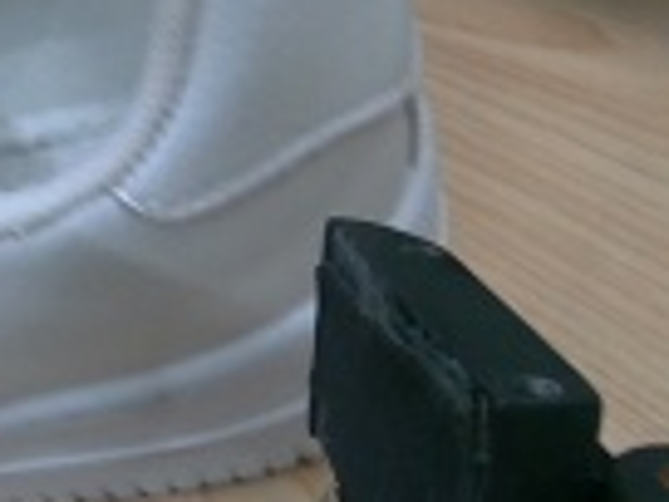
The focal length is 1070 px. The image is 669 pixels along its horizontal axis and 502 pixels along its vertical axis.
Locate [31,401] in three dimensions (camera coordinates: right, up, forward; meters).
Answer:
(-0.045, -0.023, 0.156)

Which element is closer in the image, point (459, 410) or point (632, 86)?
point (459, 410)

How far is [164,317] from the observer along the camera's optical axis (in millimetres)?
145

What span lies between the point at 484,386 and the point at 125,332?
0.08 meters

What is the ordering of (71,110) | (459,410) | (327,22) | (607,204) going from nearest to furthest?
(459,410) < (327,22) < (71,110) < (607,204)

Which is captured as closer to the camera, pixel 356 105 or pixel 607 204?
pixel 356 105

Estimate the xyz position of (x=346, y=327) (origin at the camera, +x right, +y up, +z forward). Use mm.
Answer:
(1, -6, 95)

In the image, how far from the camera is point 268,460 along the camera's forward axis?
0.18 m

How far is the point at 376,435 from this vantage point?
91 millimetres

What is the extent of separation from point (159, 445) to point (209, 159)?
0.06 m

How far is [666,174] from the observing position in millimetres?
215

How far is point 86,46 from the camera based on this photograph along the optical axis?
187 mm

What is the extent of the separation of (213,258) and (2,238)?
1.08 inches

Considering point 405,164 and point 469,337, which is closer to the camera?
point 469,337

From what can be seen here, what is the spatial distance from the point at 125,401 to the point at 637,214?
0.331ft

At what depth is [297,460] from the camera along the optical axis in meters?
0.18

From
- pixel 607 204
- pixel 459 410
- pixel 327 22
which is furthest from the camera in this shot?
pixel 607 204

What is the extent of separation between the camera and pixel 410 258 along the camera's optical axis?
0.10 meters

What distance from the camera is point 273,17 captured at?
123 mm

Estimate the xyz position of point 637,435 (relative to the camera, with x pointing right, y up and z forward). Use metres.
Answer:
(0.045, -0.029, 0.185)

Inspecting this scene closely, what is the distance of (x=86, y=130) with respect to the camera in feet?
0.63

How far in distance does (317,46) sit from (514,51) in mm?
113
